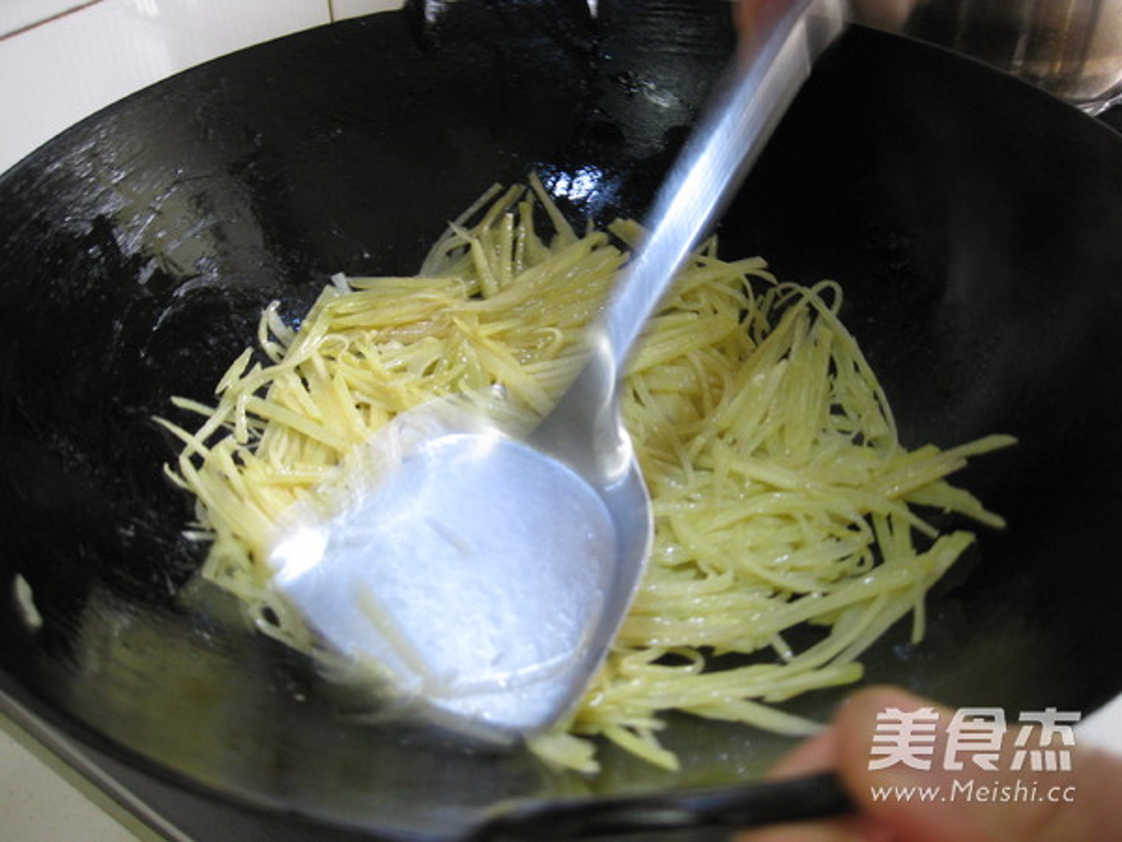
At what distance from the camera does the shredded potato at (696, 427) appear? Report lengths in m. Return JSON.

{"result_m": 0.474}

